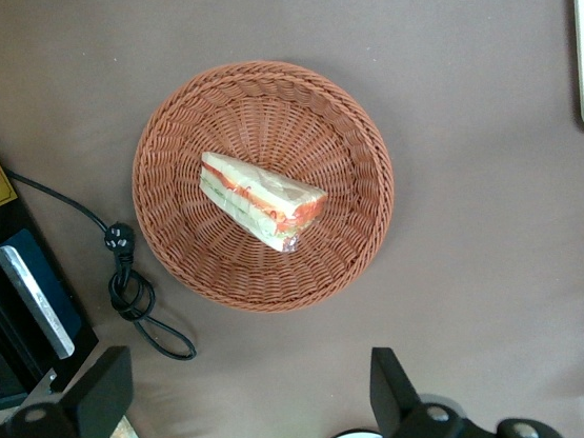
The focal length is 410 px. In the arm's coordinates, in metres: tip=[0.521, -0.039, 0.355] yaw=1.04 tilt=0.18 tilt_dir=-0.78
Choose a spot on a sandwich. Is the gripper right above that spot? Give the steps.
Sandwich: pixel (261, 198)
Spot straight below the gripper: (282, 187)
Error right in the image ≈ -0.020 m
Error up in the image ≈ -0.007 m
Image right, in the arm's axes = (cos(yaw), sin(yaw)) = (cos(1.04), sin(1.04)) = (0.506, 0.862)
Image up, in the arm's axes = (-sin(yaw), cos(yaw)) = (-0.862, 0.506)
Move = error right · image right + error up · image up = -0.020 · (0.506, 0.862) + (-0.007) · (-0.862, 0.506) = (-0.004, -0.021) m
Goal = tip + move = (0.521, -0.039) + (-0.004, -0.021) = (0.517, -0.060) m
Distance to move = √((-0.004)² + (-0.021)²) = 0.021 m
Lined up (within 0.02 m)? 0.021 ≥ 0.02, so no
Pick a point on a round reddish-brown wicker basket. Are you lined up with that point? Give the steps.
Round reddish-brown wicker basket: pixel (172, 154)
Spot straight below the gripper: (282, 187)
Error right in the image ≈ -0.131 m
Error up in the image ≈ 0.022 m
Image right, in the arm's axes = (cos(yaw), sin(yaw)) = (cos(1.04), sin(1.04)) = (0.506, 0.862)
Image up, in the arm's axes = (-sin(yaw), cos(yaw)) = (-0.862, 0.506)
Move = error right · image right + error up · image up = -0.131 · (0.506, 0.862) + 0.022 · (-0.862, 0.506) = (-0.085, -0.102) m
Goal = tip + move = (0.521, -0.039) + (-0.085, -0.102) = (0.436, -0.141) m
Distance to move = √((-0.085)² + (-0.102)²) = 0.133 m
Lined up (within 0.02 m)? 0.133 ≥ 0.02, so no
